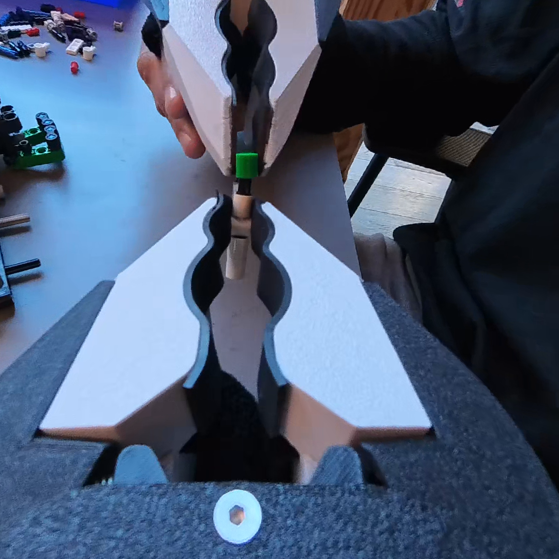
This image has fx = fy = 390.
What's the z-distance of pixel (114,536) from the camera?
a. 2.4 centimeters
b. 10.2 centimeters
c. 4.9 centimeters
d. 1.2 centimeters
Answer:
c
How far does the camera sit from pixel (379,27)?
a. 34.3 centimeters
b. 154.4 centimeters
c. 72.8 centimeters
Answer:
a
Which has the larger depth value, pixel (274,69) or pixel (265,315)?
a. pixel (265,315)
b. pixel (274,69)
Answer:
a
